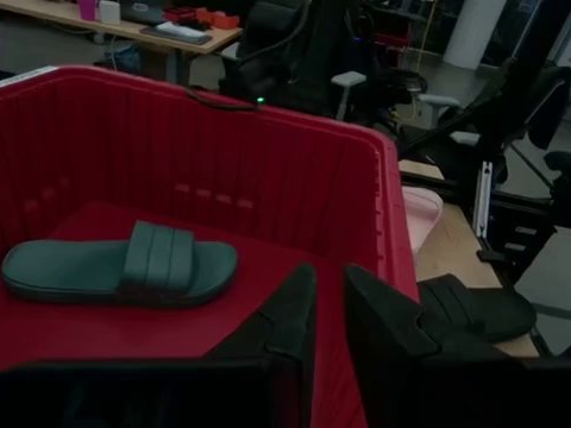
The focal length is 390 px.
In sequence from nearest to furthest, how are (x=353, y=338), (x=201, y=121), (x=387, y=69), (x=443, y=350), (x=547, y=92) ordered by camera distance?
(x=443, y=350), (x=353, y=338), (x=201, y=121), (x=547, y=92), (x=387, y=69)

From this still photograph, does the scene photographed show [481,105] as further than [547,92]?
No

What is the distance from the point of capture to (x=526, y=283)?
2.062 meters

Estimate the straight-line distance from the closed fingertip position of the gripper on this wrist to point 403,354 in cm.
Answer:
4.9

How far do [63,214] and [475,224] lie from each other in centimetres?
69.9

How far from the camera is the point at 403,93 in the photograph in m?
3.301

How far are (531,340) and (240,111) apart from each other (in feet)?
1.650

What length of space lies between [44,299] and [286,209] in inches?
9.69

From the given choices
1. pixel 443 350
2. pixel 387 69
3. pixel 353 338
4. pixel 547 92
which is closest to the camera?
pixel 443 350

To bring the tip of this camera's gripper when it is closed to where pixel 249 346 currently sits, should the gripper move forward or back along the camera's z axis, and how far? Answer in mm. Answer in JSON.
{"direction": "back", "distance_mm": 47}

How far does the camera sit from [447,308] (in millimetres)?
476

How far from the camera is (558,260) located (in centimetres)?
232.9

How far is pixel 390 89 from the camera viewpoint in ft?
10.823

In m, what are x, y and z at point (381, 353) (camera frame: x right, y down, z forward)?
(0.018, 0.026, 0.072)

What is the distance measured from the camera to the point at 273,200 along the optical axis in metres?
0.427

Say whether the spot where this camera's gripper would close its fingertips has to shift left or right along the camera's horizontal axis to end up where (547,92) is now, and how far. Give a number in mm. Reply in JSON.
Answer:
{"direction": "right", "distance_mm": 1190}

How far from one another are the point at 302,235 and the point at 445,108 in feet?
7.488

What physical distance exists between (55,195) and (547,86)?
2.013 metres

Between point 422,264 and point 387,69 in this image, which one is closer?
point 422,264

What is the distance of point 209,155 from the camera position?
388 millimetres

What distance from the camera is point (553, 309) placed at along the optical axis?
1.921m

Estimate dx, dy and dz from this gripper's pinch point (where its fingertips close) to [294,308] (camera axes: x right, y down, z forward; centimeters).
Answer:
(-1.1, -0.1, -3.3)

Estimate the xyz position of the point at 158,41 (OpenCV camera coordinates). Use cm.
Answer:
(-65.3, -89.1, 199.8)

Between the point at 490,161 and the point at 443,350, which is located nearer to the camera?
the point at 443,350

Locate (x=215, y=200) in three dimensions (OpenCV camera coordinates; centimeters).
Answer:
(-7.3, -1.4, 40.8)

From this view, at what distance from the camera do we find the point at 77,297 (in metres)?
0.336

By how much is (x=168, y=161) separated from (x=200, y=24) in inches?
93.19
